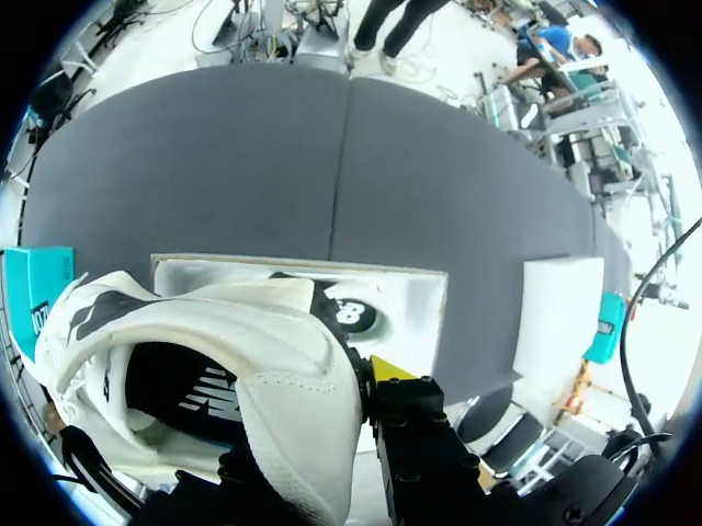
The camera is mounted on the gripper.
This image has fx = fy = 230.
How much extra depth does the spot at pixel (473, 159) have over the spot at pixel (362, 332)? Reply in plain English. Close to 0.091 meters.
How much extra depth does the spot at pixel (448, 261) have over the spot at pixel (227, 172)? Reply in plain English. Close to 0.100 meters.
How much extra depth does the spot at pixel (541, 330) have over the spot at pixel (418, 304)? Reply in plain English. Close to 0.125 meters.
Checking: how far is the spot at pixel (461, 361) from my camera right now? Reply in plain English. Somewhere near 0.435 meters.
